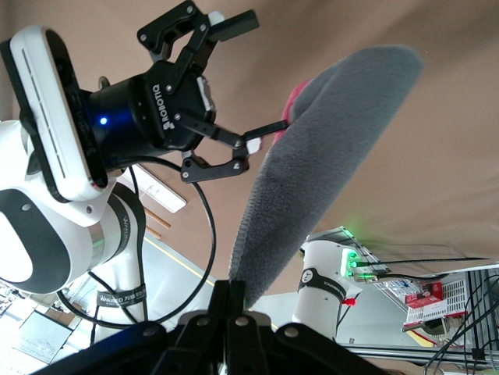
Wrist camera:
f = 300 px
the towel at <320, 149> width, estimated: 2.0 in
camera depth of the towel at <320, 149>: 7.4 in
